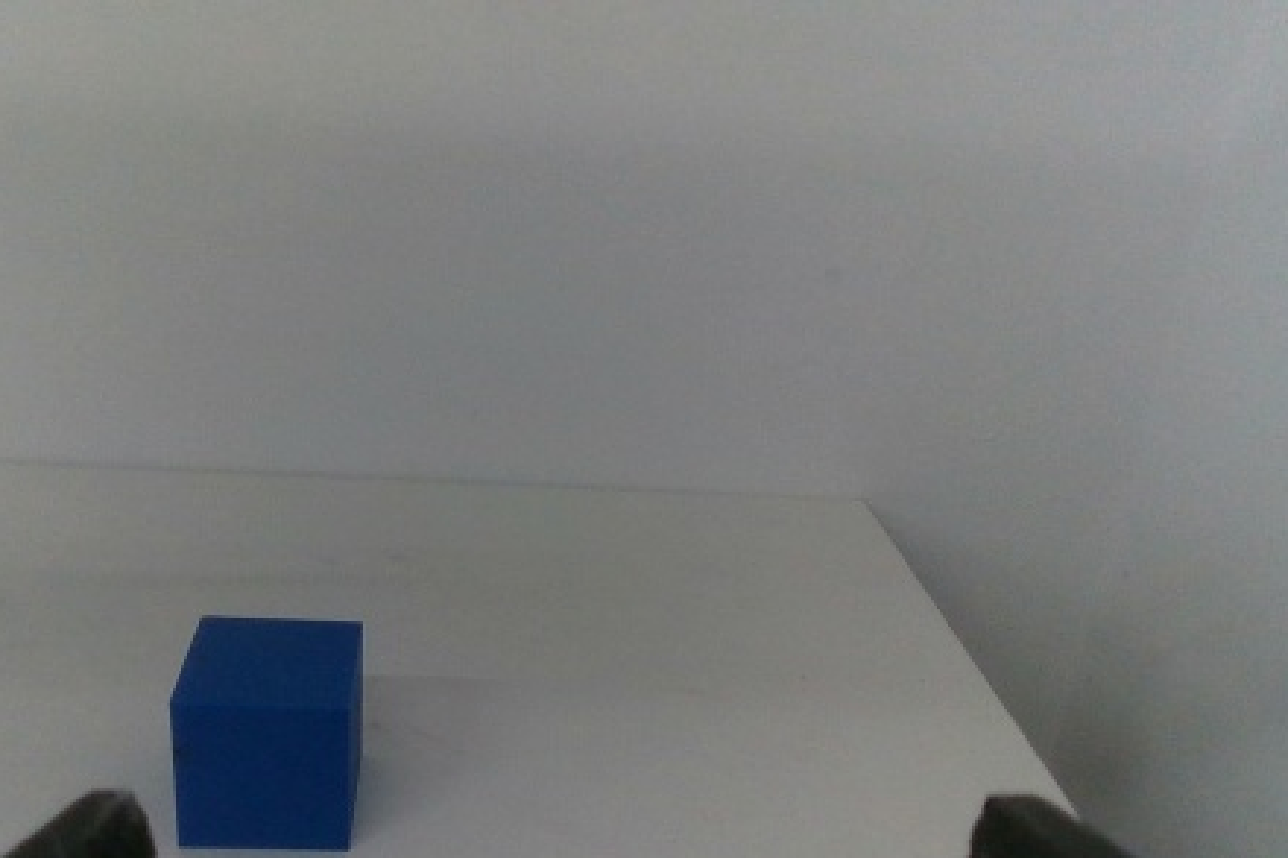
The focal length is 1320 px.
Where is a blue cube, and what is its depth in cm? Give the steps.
Pixel: (267, 698)
Edges: (266, 619), (266, 847)
Apparent size = 847 − 619 = 228 px
Physical size ≈ 6.9 cm
Distance from the camera = focal length × physical size / apparent size = 1320 × 6.9 / 228 = 39.9 cm
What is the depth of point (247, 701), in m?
0.371
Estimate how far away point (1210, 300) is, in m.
0.603
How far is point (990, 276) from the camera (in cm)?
62.5
